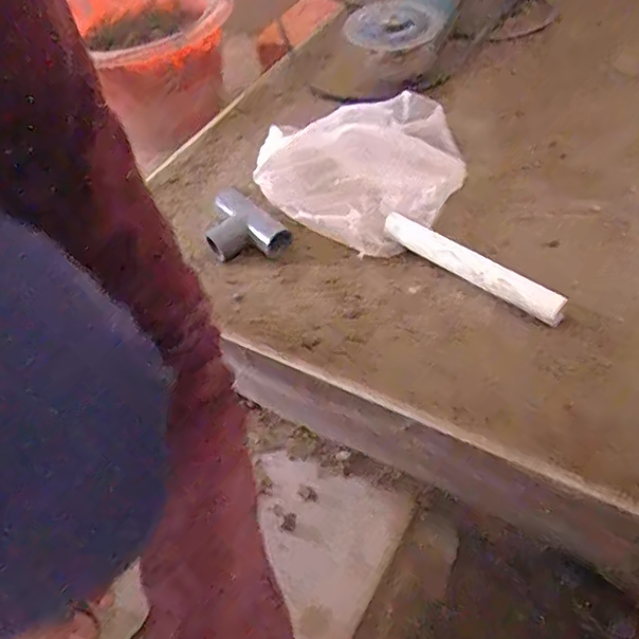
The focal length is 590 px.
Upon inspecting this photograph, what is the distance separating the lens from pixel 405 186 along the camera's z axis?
0.503 m

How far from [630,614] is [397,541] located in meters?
0.158

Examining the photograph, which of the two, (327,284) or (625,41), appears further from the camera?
(625,41)

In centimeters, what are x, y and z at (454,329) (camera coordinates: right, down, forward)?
(10.2, 0.8, 45.1)

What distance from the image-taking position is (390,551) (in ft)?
1.475

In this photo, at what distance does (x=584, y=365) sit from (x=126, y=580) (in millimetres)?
362

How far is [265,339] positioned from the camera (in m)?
0.462

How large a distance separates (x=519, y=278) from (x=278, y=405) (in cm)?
21.7

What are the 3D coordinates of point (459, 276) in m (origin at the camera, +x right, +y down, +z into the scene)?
(0.110, -0.034, 0.466)

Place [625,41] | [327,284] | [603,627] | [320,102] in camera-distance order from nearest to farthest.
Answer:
1. [603,627]
2. [327,284]
3. [320,102]
4. [625,41]

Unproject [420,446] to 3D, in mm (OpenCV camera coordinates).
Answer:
(72, 91, 425)

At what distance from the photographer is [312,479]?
48.1 cm

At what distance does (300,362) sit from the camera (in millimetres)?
445

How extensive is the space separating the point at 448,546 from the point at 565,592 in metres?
0.083

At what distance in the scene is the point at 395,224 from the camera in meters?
0.498

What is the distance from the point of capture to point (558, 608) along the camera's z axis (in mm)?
404

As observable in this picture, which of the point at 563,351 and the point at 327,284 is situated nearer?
the point at 563,351

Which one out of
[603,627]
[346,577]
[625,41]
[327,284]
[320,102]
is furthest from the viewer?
[625,41]

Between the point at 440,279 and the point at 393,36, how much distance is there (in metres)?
0.291

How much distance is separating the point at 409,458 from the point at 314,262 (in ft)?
0.582

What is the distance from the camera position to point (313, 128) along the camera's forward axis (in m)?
0.521

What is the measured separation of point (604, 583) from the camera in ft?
1.314

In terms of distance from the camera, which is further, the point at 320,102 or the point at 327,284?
the point at 320,102
